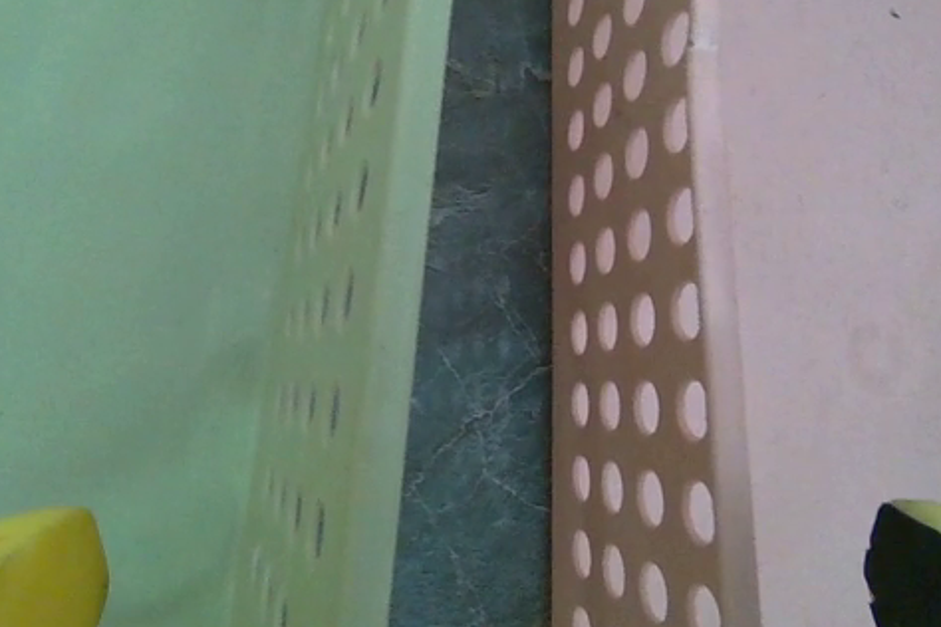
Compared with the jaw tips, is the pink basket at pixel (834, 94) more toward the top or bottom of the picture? top
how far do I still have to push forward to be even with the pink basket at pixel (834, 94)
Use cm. 14.9 centimetres
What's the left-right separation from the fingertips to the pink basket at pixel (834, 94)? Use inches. 3.9 inches right
